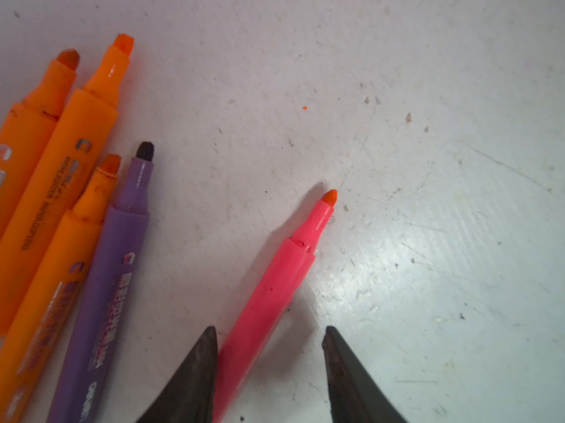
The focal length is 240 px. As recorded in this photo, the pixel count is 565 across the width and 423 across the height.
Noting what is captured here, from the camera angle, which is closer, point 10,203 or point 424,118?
point 10,203

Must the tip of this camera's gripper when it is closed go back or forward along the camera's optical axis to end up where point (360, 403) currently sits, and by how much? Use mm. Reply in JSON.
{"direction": "back", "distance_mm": 30}

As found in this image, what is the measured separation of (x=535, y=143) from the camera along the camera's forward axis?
0.115 m

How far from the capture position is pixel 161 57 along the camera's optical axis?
0.314ft

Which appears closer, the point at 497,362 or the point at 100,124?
the point at 100,124

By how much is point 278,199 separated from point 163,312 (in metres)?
0.069

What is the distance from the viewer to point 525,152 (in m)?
0.115

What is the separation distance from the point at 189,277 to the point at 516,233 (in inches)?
5.96

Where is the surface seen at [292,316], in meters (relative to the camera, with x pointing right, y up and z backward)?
(0.004, -0.044, -0.108)

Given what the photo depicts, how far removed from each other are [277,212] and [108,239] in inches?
2.61

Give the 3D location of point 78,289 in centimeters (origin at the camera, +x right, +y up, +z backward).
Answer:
(-8.5, -3.0, -9.4)

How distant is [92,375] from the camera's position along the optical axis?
0.089m

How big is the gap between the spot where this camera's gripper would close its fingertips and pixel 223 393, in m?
0.025

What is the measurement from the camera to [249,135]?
0.332 feet

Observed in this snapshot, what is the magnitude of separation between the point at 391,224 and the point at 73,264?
131 mm

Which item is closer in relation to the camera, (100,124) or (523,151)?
(100,124)

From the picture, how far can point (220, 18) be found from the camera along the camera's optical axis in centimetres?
9.8

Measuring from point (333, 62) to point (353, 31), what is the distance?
0.015m

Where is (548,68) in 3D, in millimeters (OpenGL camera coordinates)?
(122, 62, -114)

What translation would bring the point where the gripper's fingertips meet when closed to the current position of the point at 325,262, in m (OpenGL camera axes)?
(0.025, 0.028, -0.013)

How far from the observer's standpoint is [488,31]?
110 millimetres

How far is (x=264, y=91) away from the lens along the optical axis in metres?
0.101

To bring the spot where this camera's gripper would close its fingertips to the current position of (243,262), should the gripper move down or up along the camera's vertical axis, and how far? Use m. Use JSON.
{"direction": "up", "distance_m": 0.029}

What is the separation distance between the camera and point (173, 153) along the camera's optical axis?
9.8cm

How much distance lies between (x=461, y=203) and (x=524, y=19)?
0.272 ft
